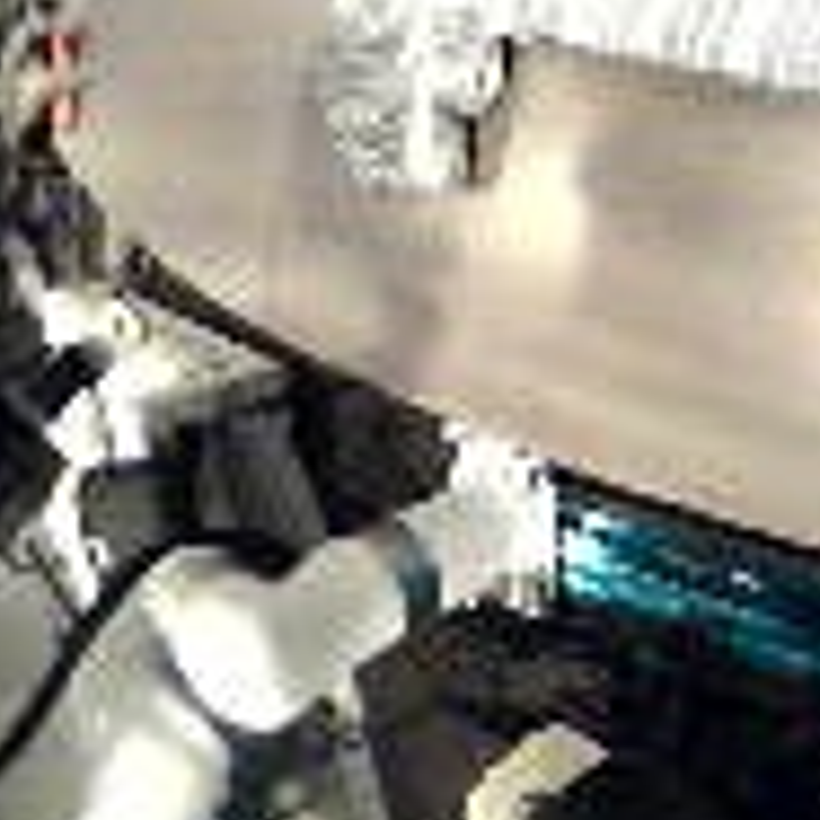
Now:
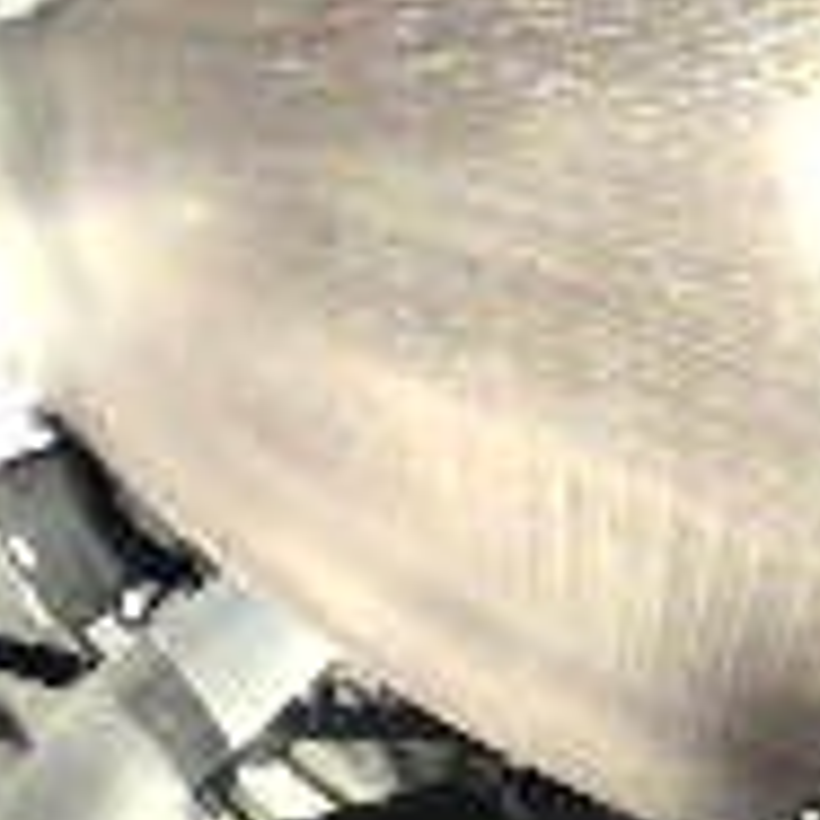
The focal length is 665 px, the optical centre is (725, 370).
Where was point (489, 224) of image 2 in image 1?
[786, 217]
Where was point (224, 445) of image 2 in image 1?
[572, 336]
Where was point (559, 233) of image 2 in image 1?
[813, 220]
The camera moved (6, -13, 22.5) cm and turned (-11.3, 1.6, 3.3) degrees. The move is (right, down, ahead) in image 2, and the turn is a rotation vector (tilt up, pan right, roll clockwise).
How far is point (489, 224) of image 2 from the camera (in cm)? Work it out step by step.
In image 1: (786, 217)
Lens distortion: too large to triangulate
Depth by eye ~ 11.4 cm
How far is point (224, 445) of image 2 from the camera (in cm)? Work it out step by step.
In image 1: (572, 336)
Lens distortion: too large to triangulate
Depth by eye ~ 20.3 cm
